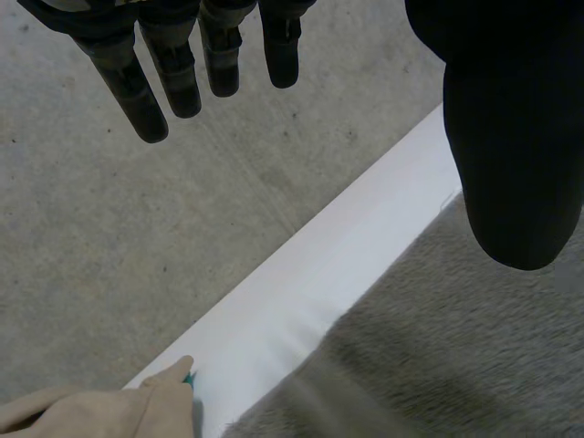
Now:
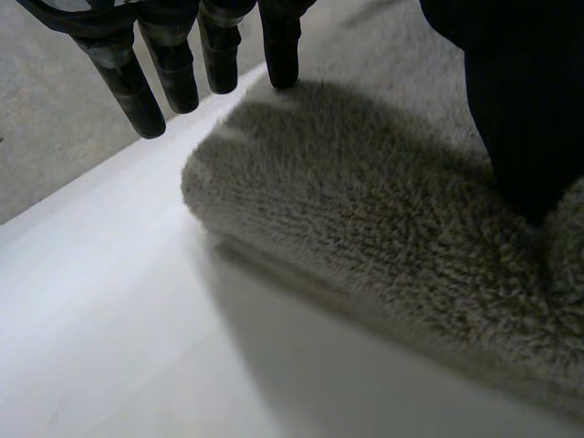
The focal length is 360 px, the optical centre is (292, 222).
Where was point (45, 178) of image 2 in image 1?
[198, 300]
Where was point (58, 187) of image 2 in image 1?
[210, 307]
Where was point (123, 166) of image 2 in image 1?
[287, 275]
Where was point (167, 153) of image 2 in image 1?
[344, 254]
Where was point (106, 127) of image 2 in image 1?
[247, 244]
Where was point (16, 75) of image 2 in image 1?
[179, 211]
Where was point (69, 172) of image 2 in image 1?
[218, 291]
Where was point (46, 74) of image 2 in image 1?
[200, 206]
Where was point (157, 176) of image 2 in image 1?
[360, 274]
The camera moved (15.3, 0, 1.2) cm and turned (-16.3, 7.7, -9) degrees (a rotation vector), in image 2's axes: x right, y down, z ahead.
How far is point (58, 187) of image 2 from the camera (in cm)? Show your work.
Match in image 1: (210, 307)
Lens distortion: small
With the camera's turn undone = (210, 307) rotated by (16.3, -7.7, 9) degrees = (155, 187)
Parallax in x = 155 − 58 = 97 px
Pixels from centre = 155 − 292 = -137 px
Depth = (focal length × move right − pixels from centre × move ahead) ÷ parallax = (360 × 15.3 − (-137) × 1.2) ÷ 97 = (5508 − (-164.4)) ÷ 97 = 5672.4 ÷ 97 = 58.5 cm
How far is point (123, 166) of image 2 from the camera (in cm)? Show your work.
Match in image 1: (287, 275)
Lens distortion: small
With the camera's turn undone = (287, 275) rotated by (16.3, -7.7, 9) degrees = (238, 167)
Parallax in x = 238 − 123 = 115 px
Pixels from centre = 238 − 292 = -54 px
Depth = (focal length × move right − pixels from centre × move ahead) ÷ parallax = (360 × 15.3 − (-54) × 1.2) ÷ 115 = (5508 − (-64.8)) ÷ 115 = 5572.8 ÷ 115 = 48.5 cm
